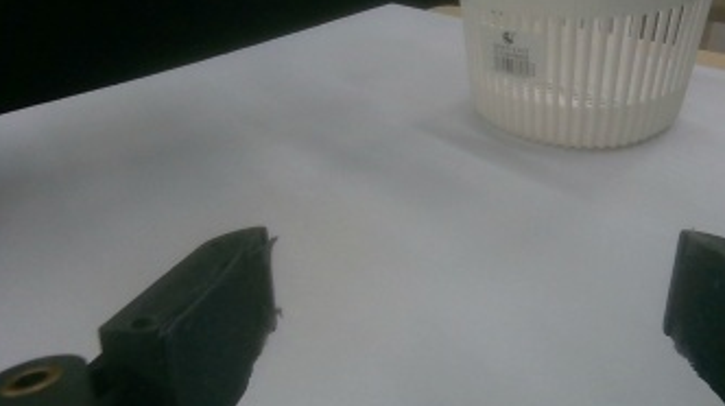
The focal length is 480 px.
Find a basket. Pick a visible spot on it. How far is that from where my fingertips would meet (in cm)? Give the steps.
Where the fingertips would meet: pixel (462, 245), depth ~ 11.2 cm
Basket: pixel (586, 49), depth ~ 26.5 cm
Ahead = object depth - fingertip depth = 26.5 - 11.2 = 15.3 cm
Right of the fingertips ~ 8.2 cm
Down from the fingertips ~ -10.1 cm
Total distance = sqrt(ahead**2 + right**2 + down**2) = sqrt(15.3**2 + 8.2**2 + (-10.1)**2) = 20.1 cm
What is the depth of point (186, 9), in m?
0.57
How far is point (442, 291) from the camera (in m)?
0.22
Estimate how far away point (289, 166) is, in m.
0.32
